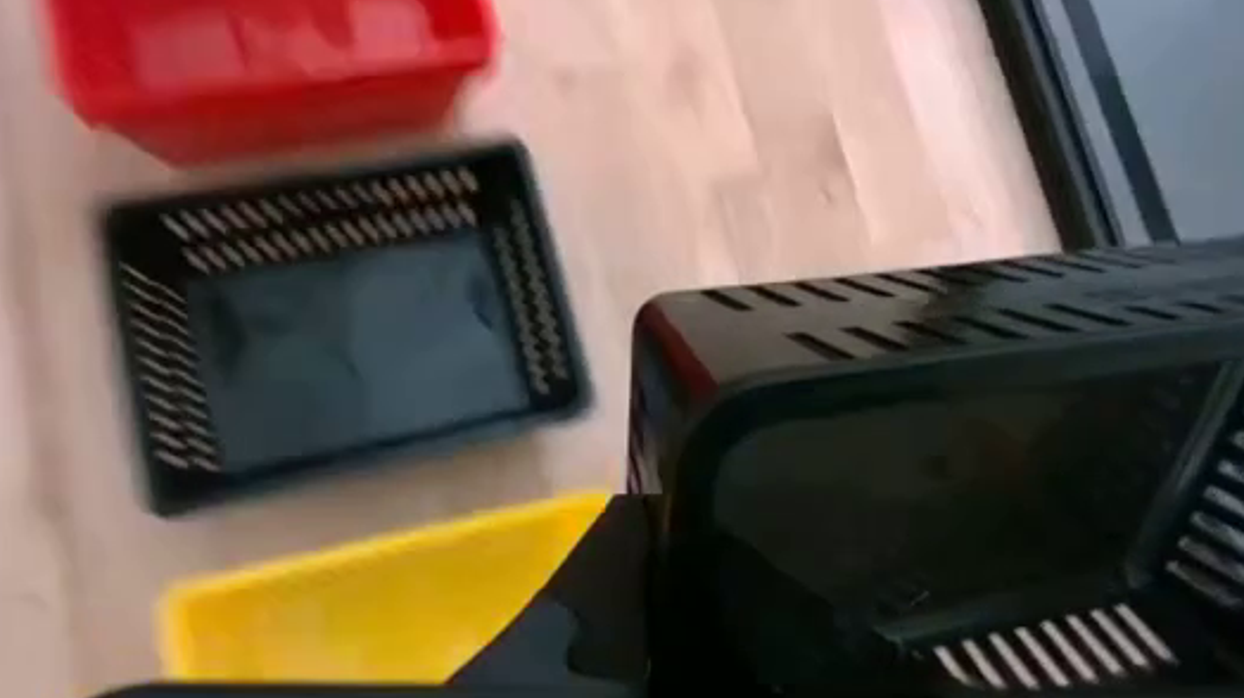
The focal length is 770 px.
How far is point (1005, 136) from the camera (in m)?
0.41
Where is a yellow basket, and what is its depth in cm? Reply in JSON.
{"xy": [381, 611], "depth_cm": 29.7}
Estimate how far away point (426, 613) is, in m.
0.30
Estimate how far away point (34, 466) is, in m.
0.29
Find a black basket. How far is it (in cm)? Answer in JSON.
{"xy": [347, 333], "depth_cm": 31.6}
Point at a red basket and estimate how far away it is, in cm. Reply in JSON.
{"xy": [390, 20], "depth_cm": 34.4}
